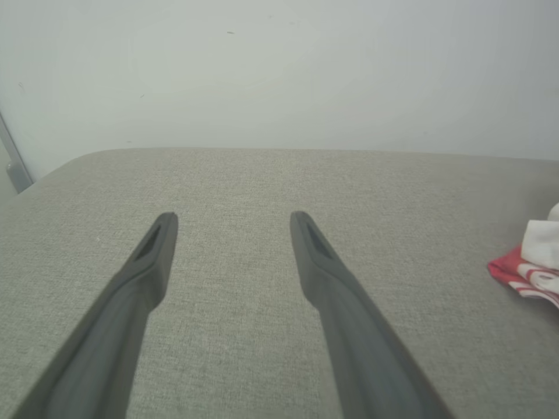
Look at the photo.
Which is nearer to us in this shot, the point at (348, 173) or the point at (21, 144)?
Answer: The point at (348, 173).
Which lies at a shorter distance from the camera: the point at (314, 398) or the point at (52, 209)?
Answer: The point at (314, 398).
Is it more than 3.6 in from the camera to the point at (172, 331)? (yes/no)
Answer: Yes.
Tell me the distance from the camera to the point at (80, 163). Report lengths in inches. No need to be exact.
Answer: 17 in.
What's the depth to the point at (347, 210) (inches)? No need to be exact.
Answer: 12 in.
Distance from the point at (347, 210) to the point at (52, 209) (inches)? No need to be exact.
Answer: 14 in.
